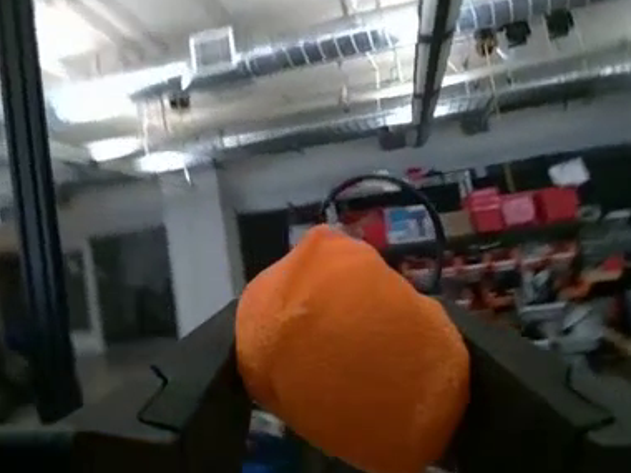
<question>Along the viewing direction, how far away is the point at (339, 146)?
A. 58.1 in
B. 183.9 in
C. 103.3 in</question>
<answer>B</answer>
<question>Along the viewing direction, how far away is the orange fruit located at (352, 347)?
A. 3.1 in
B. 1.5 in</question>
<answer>A</answer>
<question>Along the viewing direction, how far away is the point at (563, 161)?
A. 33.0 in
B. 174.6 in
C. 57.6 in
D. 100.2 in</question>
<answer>B</answer>
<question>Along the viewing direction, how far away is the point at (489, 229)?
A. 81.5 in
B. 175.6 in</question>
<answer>A</answer>
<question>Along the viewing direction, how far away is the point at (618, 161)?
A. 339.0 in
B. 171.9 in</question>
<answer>B</answer>
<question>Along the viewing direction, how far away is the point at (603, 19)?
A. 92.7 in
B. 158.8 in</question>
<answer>B</answer>
